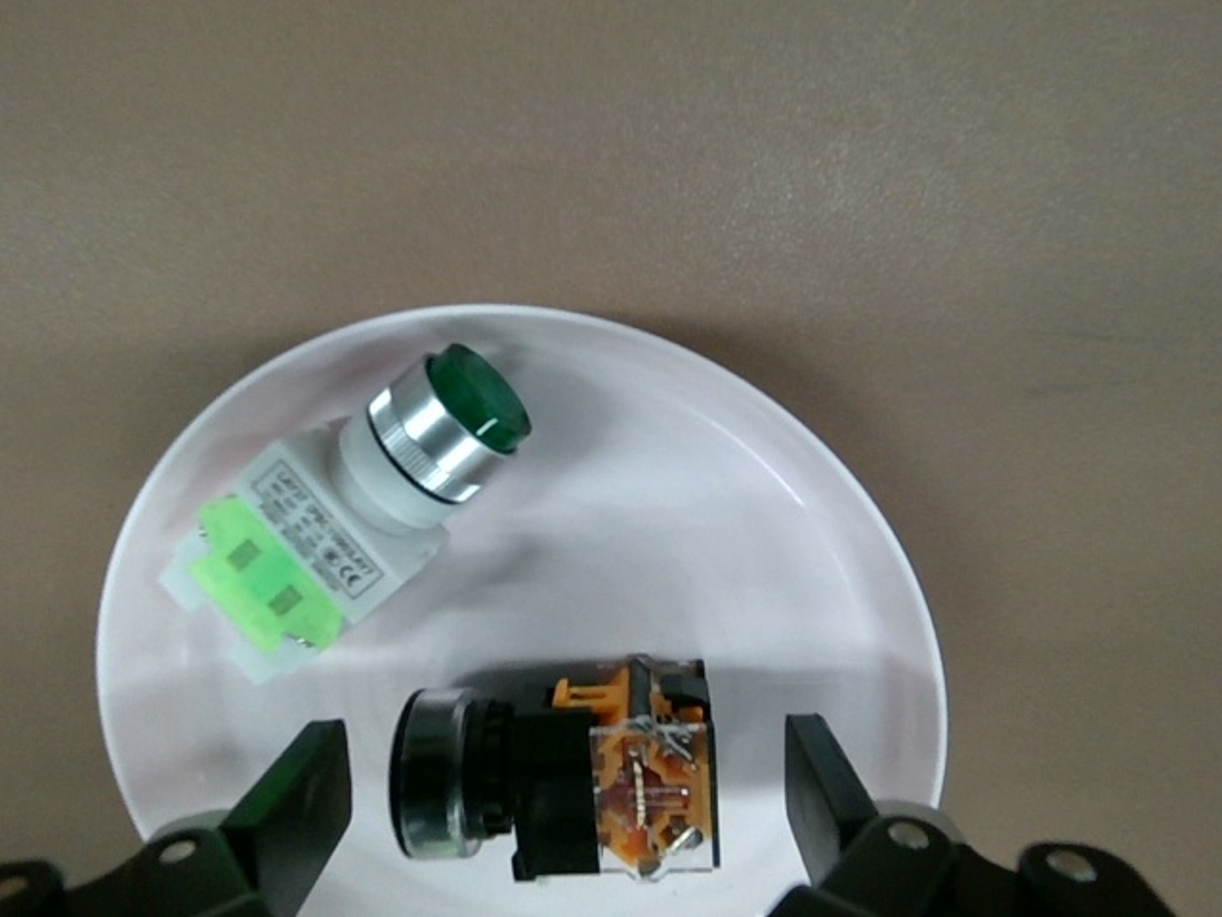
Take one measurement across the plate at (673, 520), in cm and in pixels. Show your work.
Real size ≈ 17.3 cm
Opposite edges: (102, 611), (927, 611)
Size in pixels = 927 - 102 = 825 px
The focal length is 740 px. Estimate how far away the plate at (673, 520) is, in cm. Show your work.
Depth = focal length × real size / size in pixels = 740 × 17.3 / 825 = 15.5 cm
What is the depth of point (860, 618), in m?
0.16
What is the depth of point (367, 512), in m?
0.14
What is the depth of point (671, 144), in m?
0.15
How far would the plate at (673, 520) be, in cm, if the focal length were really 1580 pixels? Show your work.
Depth = focal length × real size / size in pixels = 1580 × 17.3 / 825 = 33.1 cm
